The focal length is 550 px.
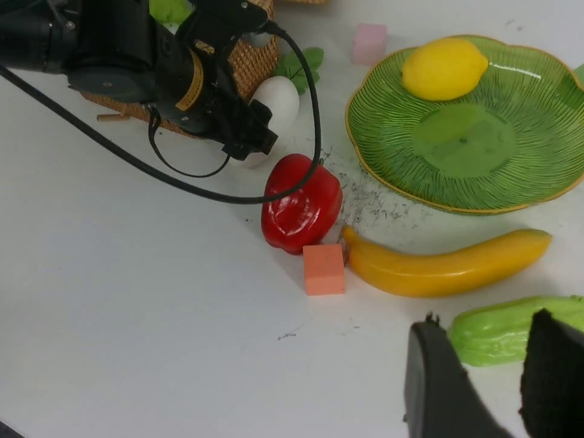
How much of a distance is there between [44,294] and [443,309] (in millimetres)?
391

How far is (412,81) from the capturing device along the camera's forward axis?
24.44 inches

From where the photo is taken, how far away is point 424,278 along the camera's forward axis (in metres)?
0.485

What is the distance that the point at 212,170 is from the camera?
24.67 inches

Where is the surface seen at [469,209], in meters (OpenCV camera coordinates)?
(0.164, -0.009, 0.521)

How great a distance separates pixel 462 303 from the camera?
1.631 feet

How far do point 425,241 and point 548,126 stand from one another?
195 millimetres

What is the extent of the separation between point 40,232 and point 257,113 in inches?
11.38

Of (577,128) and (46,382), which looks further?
(577,128)

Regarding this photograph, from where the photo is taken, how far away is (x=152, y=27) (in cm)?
36.0

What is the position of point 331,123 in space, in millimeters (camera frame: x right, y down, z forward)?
(46, -111, 648)

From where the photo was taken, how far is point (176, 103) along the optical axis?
1.329 feet

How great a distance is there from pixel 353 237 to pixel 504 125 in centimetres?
22.3

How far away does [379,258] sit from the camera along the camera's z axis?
50.2cm

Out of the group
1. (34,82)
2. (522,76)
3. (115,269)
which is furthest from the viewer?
(34,82)

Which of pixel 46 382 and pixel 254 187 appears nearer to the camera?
pixel 46 382

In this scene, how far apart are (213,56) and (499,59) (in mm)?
354

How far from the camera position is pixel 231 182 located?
613 millimetres

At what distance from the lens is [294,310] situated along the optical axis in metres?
0.512

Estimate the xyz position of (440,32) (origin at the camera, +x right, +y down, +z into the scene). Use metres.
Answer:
(0.189, -0.238, 0.721)

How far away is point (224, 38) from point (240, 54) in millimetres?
142

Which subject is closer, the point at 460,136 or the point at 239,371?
the point at 239,371

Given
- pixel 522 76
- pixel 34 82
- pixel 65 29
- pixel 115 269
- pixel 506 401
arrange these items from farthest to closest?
pixel 34 82 → pixel 522 76 → pixel 115 269 → pixel 506 401 → pixel 65 29
